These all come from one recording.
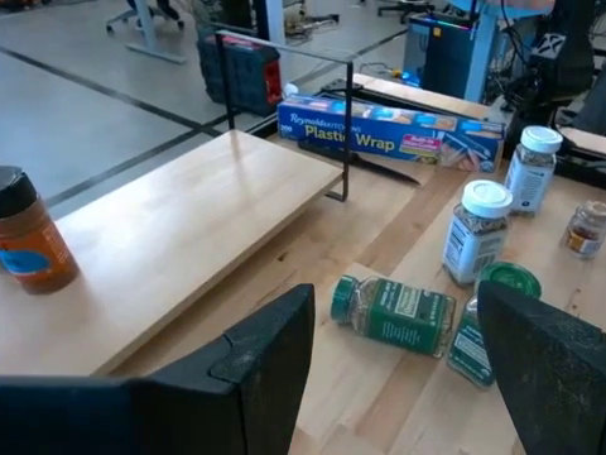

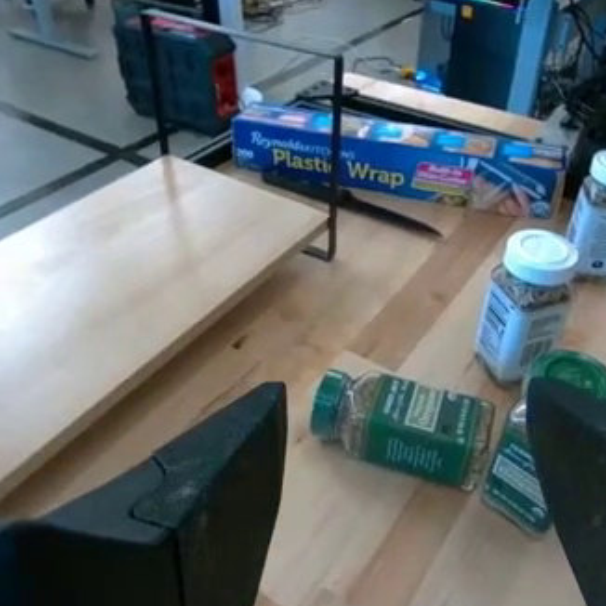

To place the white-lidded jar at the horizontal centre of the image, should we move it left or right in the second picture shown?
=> left
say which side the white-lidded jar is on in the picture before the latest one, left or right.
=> right
